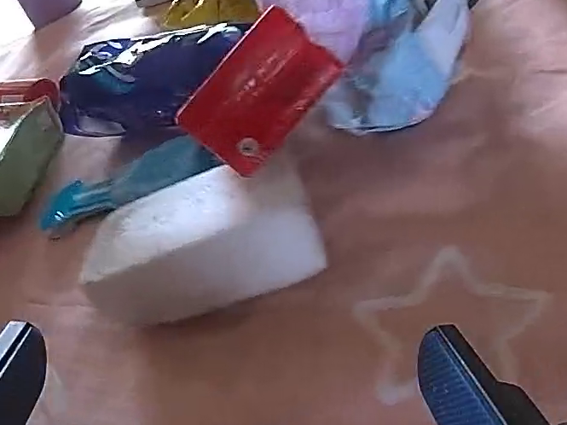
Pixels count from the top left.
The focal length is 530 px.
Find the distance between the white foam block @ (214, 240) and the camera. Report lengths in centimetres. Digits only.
16.1
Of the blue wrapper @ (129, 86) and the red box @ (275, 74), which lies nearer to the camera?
red box
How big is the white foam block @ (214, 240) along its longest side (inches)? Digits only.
3.0
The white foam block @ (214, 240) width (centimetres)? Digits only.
4.7
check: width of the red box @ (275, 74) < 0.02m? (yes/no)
No
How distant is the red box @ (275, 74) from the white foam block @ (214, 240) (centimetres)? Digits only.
5.4
